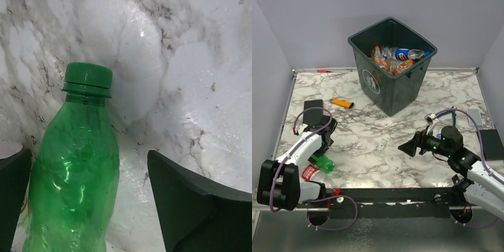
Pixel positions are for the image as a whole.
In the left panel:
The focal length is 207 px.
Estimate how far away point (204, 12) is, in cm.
12.7
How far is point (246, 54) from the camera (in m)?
0.132
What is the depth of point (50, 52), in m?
0.146
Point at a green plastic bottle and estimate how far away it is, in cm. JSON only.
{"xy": [76, 173], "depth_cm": 11.3}
